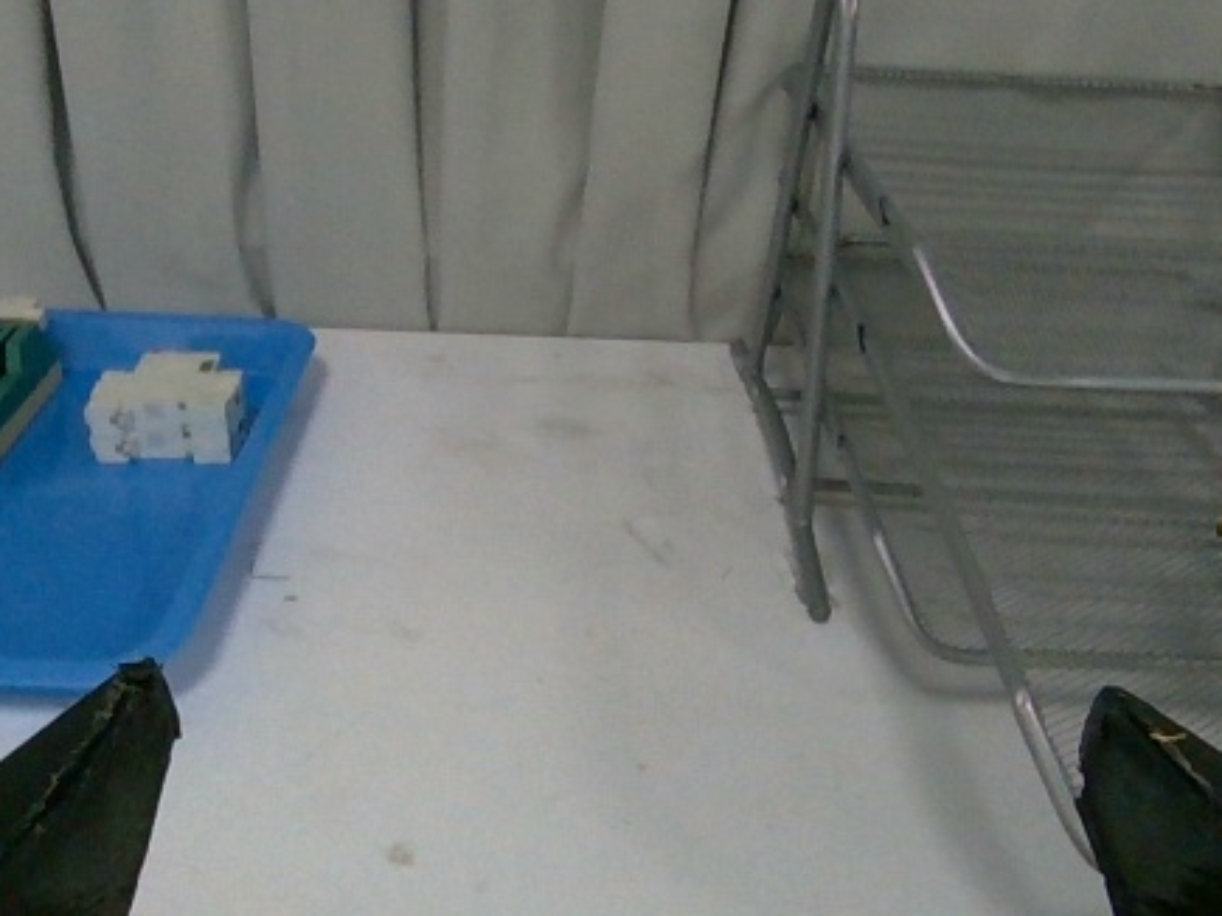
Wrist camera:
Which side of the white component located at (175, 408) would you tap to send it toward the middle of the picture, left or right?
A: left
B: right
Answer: A
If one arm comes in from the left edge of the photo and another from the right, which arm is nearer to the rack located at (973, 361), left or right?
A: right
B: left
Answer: A
